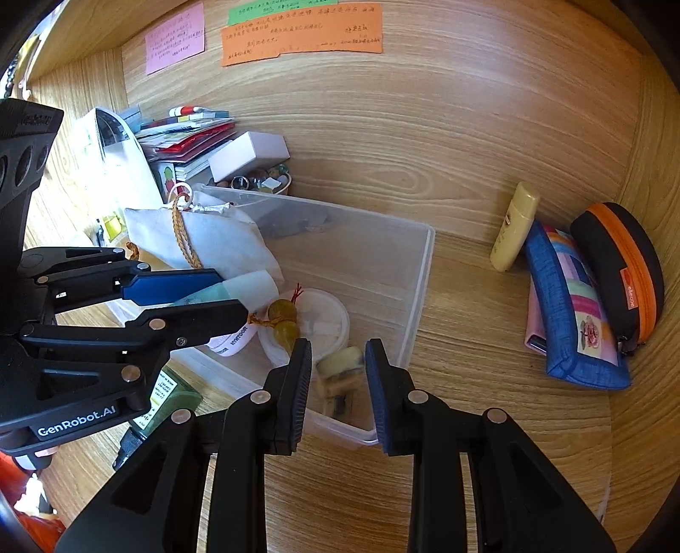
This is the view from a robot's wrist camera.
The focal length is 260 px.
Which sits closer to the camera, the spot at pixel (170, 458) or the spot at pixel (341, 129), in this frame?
the spot at pixel (170, 458)
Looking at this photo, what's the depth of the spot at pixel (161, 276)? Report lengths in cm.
11.5 cm
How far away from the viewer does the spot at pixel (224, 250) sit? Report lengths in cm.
14.8 cm
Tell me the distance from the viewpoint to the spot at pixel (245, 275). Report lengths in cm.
14.7 cm
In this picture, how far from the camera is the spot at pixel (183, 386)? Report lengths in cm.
13.9 cm
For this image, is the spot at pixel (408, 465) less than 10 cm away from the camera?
no
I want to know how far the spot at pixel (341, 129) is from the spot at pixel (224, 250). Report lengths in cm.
21.0 cm
